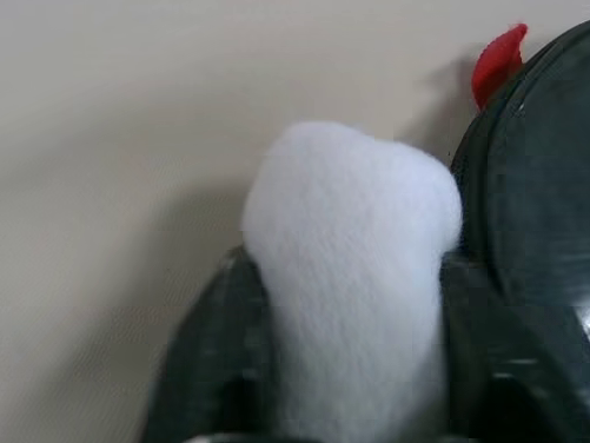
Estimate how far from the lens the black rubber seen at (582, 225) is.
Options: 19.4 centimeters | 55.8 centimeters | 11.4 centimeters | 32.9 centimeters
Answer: 11.4 centimeters
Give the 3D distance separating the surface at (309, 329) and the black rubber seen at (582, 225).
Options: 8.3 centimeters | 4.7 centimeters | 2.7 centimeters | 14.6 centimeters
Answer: 8.3 centimeters
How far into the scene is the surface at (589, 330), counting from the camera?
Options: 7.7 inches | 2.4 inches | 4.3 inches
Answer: 4.3 inches
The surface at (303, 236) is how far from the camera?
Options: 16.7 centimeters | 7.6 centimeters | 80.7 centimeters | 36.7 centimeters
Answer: 7.6 centimeters
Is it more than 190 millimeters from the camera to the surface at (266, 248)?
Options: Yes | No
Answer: No
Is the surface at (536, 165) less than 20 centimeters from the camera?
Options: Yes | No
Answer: Yes
